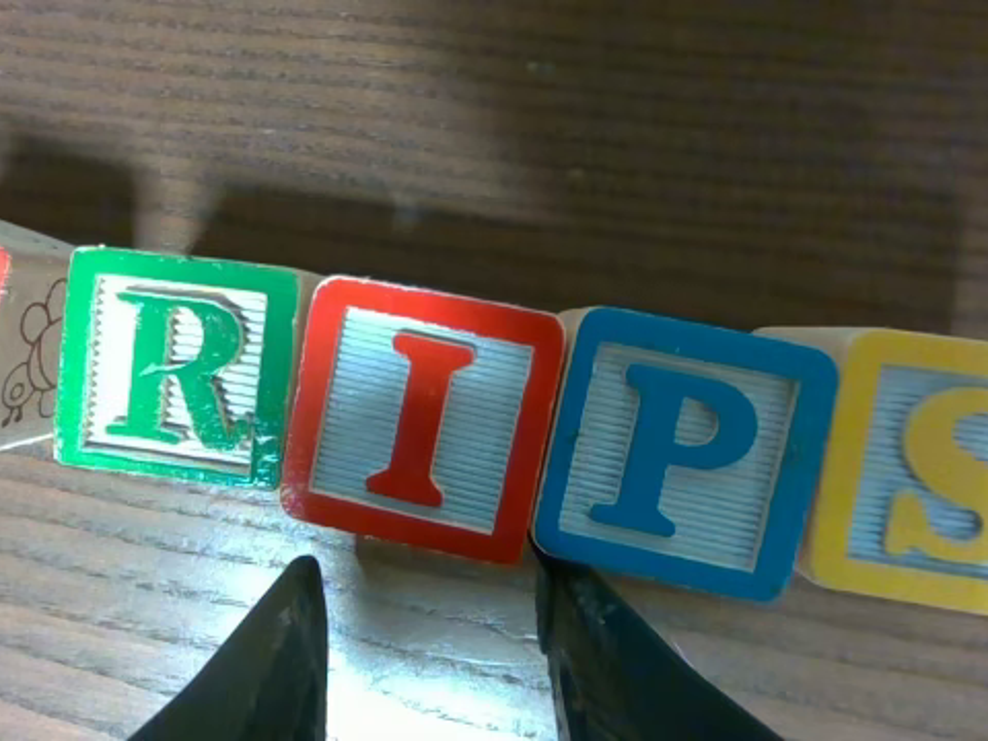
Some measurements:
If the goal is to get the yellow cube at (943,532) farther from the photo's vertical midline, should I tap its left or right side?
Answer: left
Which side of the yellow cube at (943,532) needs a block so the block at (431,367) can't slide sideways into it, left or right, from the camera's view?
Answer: left
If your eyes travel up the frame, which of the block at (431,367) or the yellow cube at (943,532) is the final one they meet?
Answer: the block
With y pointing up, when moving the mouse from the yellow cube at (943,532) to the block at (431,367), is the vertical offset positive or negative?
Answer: positive
